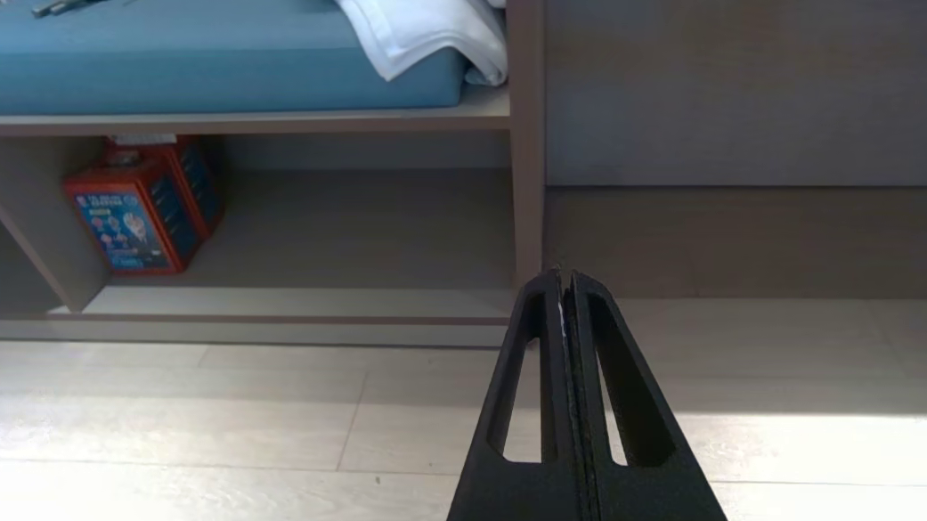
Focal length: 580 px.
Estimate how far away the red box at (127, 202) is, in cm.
97.1
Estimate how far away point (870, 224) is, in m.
1.223
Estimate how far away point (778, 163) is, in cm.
130.4
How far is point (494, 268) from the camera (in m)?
1.056
